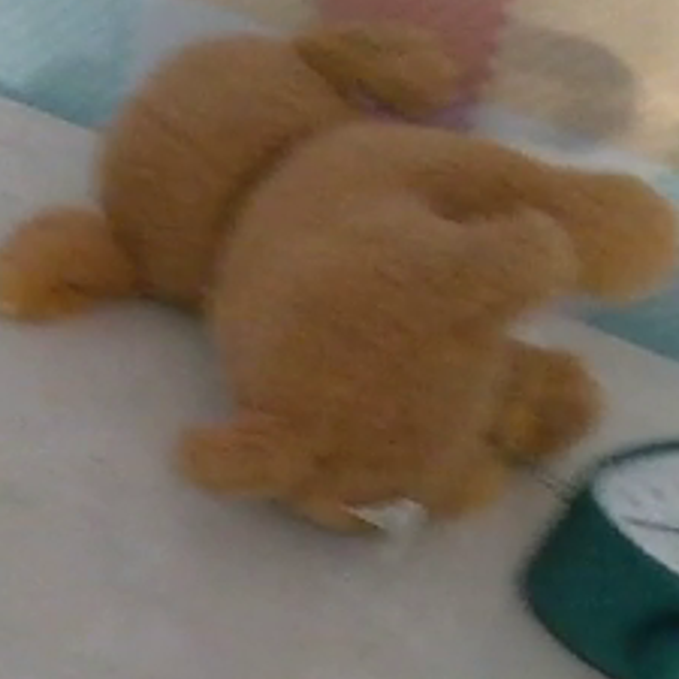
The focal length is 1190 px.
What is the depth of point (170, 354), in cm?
50.0
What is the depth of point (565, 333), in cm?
56.0
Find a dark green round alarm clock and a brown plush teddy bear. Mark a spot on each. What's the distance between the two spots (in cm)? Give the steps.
Dark green round alarm clock: at (677, 571), depth: about 37.6 cm
Brown plush teddy bear: at (360, 248), depth: about 38.1 cm
Offset across the image: about 14.4 cm
Depth offset = 38.1 - 37.6 = 0.5 cm
Straight-line distance = sqrt(offset across the image^2 + depth offset^2) = sqrt(14.4^2 + 0.5^2) = 14.4 cm
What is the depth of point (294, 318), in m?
0.388
